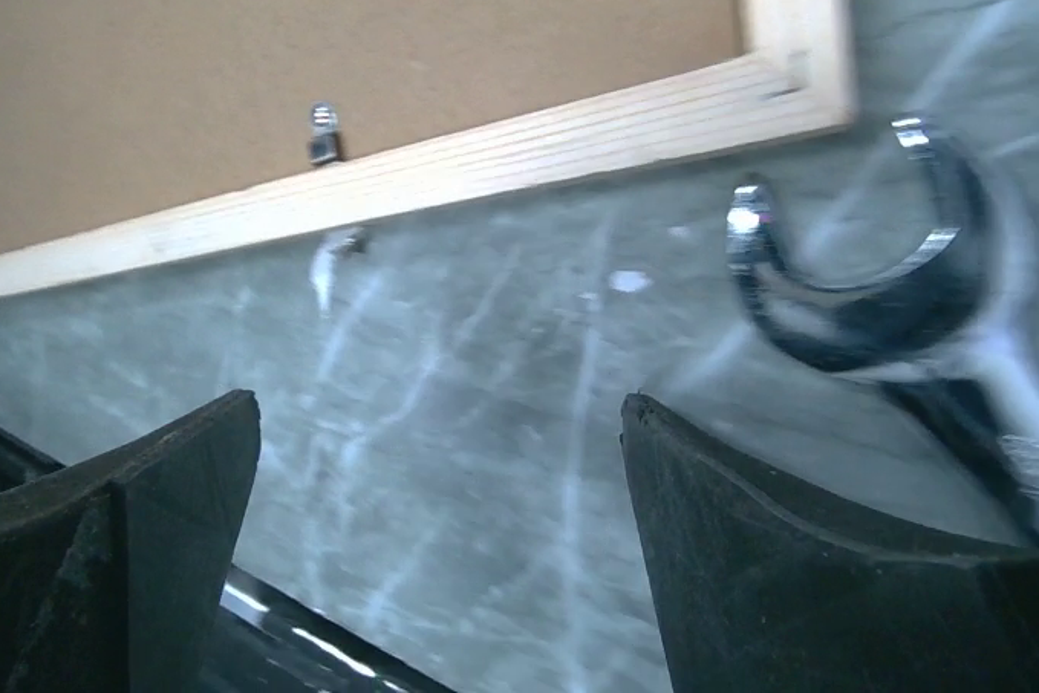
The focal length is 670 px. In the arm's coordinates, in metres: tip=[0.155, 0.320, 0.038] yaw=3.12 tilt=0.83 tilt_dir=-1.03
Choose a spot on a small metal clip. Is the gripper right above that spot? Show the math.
Small metal clip: pixel (323, 149)
Spot straight below the gripper: (495, 377)
Error right in the image ≈ -0.043 m
Error up in the image ≈ 0.058 m
Image right, in the arm's axes = (cos(yaw), sin(yaw)) = (cos(3.12), sin(3.12)) = (-1.000, 0.022)
Image up, in the arm's axes = (-sin(yaw), cos(yaw)) = (-0.022, -1.000)
Move = error right * image right + error up * image up = -0.043 * (-1.000, 0.022) + 0.058 * (-0.022, -1.000) = (0.042, -0.059) m
New position = tip + move = (0.155, 0.320) + (0.042, -0.059) = (0.197, 0.261) m
Length of the move = sqrt(0.042^2 + (-0.059)^2) = 0.072 m
Lined up (within 0.02 m)? 0.072 >= 0.02, so no
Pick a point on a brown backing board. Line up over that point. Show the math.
Brown backing board: pixel (110, 81)
Spot straight below the gripper: (495, 377)
Error right in the image ≈ -0.132 m
Error up in the image ≈ 0.082 m
Image right, in the arm's axes = (cos(yaw), sin(yaw)) = (cos(3.12), sin(3.12)) = (-1.000, 0.022)
Image up, in the arm's axes = (-sin(yaw), cos(yaw)) = (-0.022, -1.000)
Move = error right * image right + error up * image up = -0.132 * (-1.000, 0.022) + 0.082 * (-0.022, -1.000) = (0.130, -0.085) m
New position = tip + move = (0.155, 0.320) + (0.130, -0.085) = (0.285, 0.235) m
Length of the move = sqrt(0.130^2 + (-0.085)^2) = 0.155 m
Already lined up (within 0.02 m)? 0.155 >= 0.02, so no
